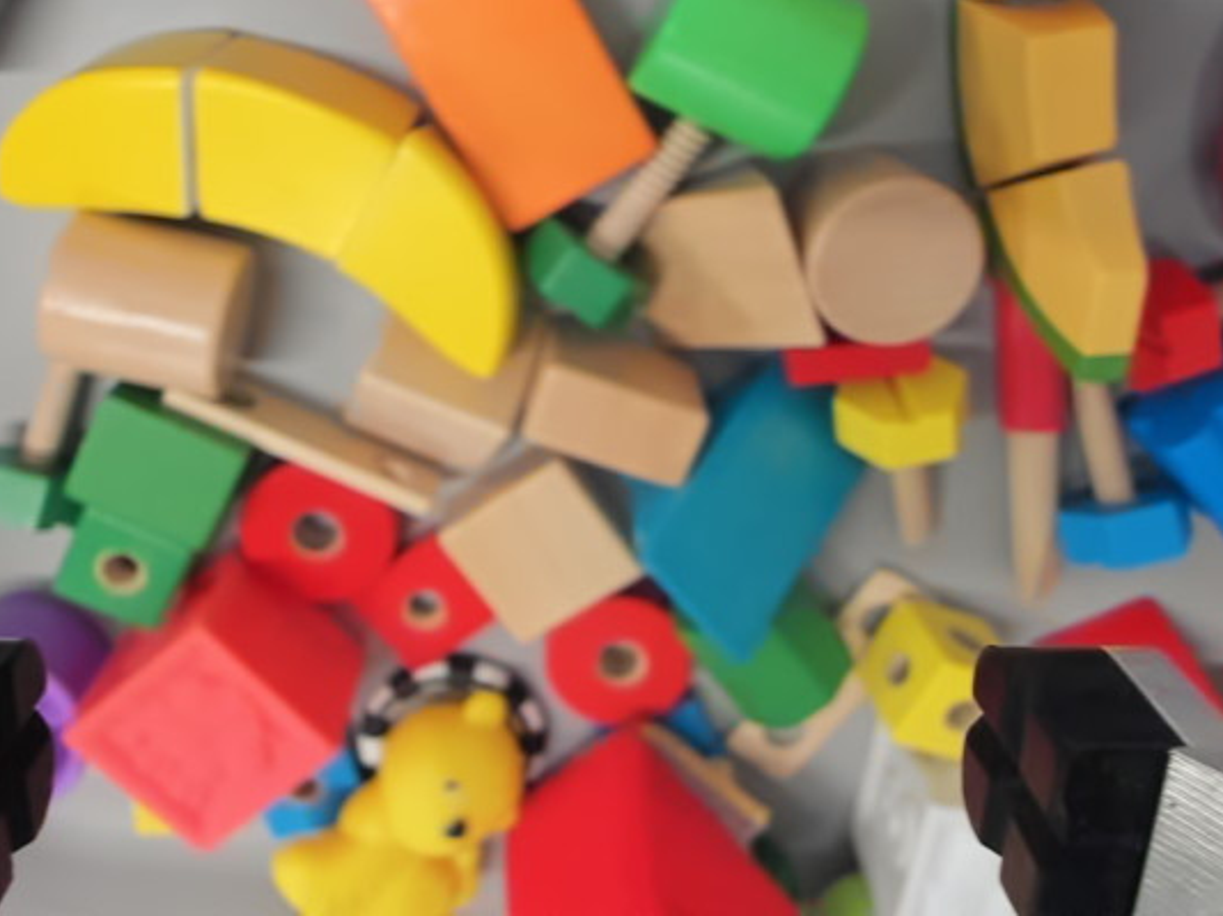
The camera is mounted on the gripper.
<question>The plain wooden cube at (618, 405) is the destination. Which way should the yellow holed cube at (918, 662) be pushed: left or right?</question>
<answer>left</answer>
<question>Does the plain wooden cube at (618, 405) exceed the width that fits between gripper fingers opened to 3.5 centimeters?</question>
<answer>yes</answer>
